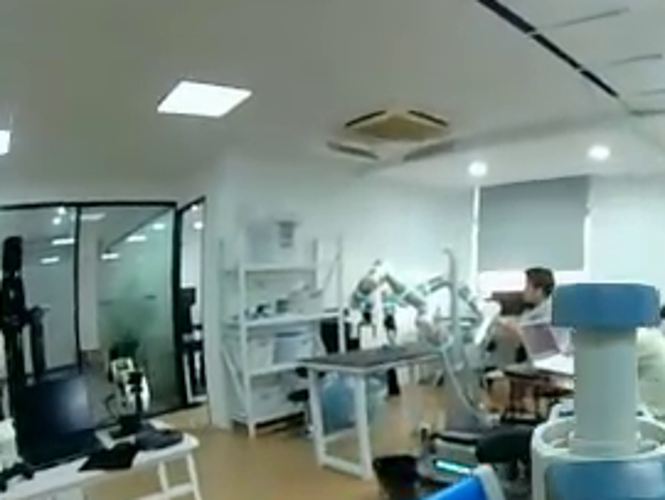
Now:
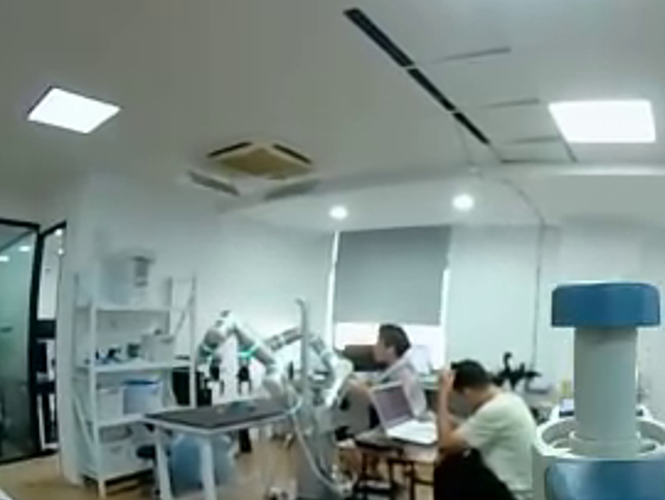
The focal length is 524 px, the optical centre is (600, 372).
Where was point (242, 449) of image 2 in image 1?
[391, 392]
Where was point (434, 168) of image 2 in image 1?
[567, 123]
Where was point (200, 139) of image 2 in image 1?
[335, 111]
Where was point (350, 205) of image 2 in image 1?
[489, 161]
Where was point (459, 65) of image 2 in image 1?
[580, 27]
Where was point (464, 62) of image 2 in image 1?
[584, 25]
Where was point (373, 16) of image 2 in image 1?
out of view
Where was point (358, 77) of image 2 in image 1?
[485, 45]
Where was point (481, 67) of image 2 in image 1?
[601, 28]
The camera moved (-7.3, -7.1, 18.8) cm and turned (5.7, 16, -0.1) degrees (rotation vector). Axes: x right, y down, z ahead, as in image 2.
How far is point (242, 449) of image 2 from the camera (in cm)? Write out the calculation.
In image 1: (391, 392)
Lens distortion: too large to triangulate
Depth ≈ 444.9 cm
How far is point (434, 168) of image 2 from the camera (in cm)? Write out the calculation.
In image 1: (567, 123)
Lens distortion: too large to triangulate
Depth ≈ 382.7 cm
